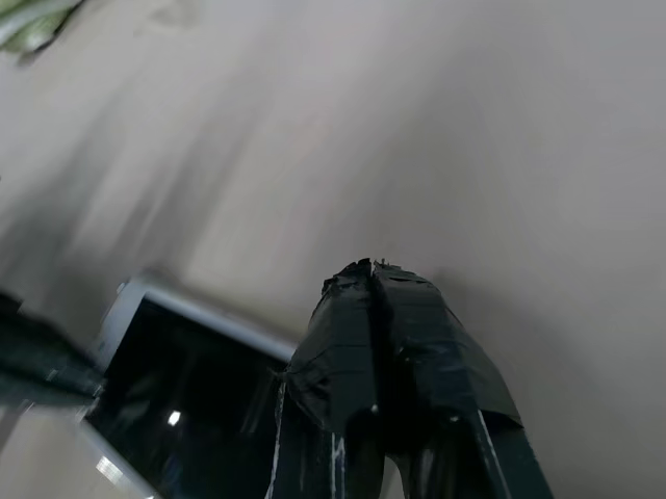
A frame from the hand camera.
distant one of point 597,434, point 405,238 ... point 405,238
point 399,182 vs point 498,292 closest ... point 498,292
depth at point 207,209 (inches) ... 6.6
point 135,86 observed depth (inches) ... 8.9
